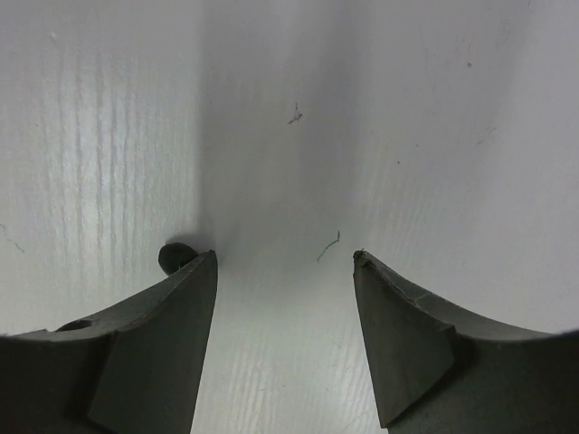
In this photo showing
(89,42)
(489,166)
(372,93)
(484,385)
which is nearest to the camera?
(484,385)

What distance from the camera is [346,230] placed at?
0.16 m

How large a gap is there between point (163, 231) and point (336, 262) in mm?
77

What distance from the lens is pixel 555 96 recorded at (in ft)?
0.48

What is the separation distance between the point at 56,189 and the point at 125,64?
5.3 centimetres

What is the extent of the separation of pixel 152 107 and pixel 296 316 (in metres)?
0.11

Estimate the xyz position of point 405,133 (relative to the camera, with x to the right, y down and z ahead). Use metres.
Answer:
(0.047, -0.035, 0.144)

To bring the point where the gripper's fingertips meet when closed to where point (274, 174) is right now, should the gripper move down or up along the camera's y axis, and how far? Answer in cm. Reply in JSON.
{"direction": "up", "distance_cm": 3.4}

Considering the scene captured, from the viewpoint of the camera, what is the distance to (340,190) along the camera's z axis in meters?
0.15

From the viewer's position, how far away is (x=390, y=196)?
15.4 centimetres

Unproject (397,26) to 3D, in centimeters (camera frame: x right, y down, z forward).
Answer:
(3.9, -7.0, 12.7)

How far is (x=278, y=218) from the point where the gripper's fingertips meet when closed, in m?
0.02

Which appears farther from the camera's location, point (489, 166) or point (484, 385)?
point (489, 166)

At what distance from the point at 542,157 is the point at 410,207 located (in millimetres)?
65

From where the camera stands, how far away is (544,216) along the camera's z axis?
171mm

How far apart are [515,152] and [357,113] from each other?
0.251ft

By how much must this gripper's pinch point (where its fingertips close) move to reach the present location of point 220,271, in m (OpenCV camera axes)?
(-0.028, 0.007, 0.005)

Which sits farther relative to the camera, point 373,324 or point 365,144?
point 365,144

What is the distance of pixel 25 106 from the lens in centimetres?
11.8

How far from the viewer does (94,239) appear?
0.14m

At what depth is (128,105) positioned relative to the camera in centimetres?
12.4

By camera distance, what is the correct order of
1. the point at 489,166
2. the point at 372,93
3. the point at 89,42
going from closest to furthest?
1. the point at 89,42
2. the point at 372,93
3. the point at 489,166

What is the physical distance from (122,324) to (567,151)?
19.1 centimetres

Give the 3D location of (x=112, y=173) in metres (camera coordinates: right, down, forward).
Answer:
(-0.066, -0.017, 0.131)

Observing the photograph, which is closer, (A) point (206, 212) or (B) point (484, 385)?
(B) point (484, 385)

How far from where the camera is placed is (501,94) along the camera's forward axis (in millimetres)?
144

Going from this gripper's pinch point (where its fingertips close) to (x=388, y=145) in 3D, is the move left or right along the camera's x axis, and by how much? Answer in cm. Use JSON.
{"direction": "right", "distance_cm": 4.2}
